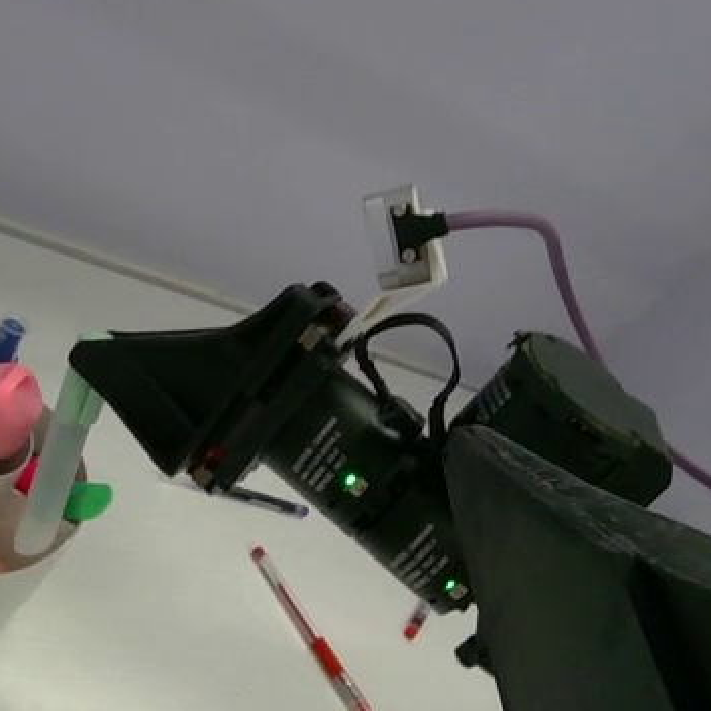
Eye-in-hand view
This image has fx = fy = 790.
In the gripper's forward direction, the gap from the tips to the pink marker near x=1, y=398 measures 0.15 meters.
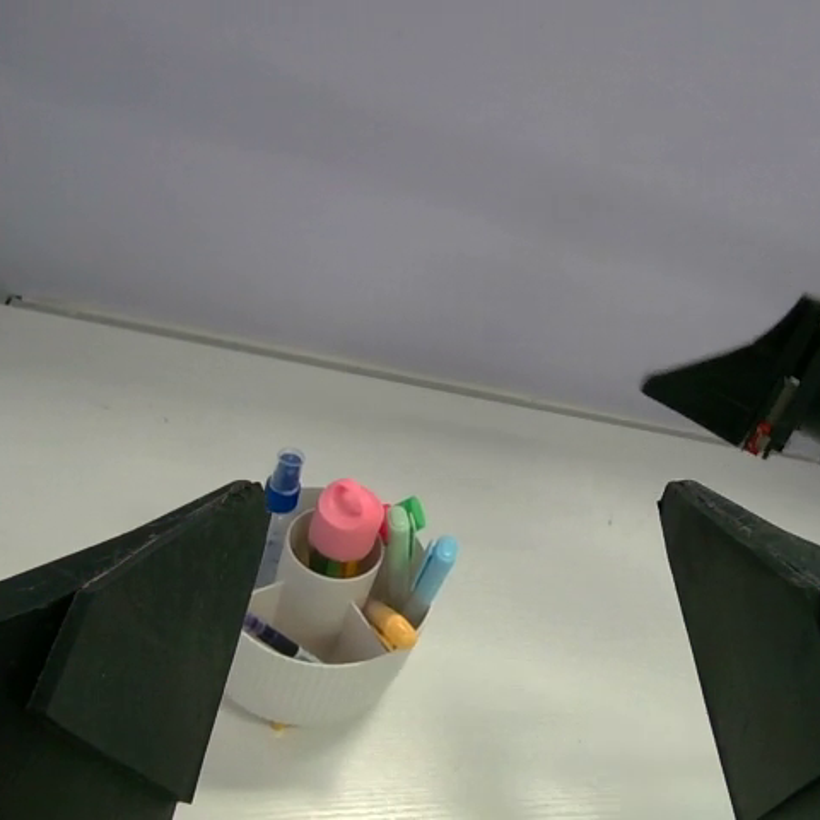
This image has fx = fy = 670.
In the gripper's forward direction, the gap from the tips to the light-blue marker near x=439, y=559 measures 0.11 meters.
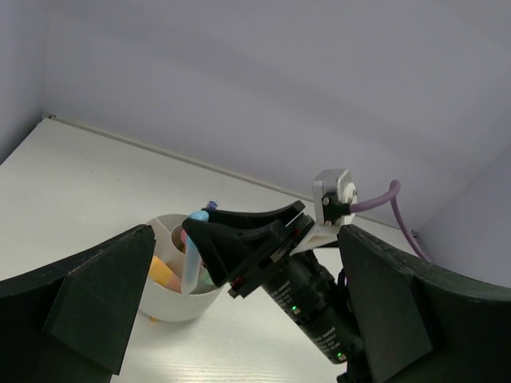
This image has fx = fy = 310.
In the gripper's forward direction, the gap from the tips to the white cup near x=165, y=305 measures 0.07 meters.
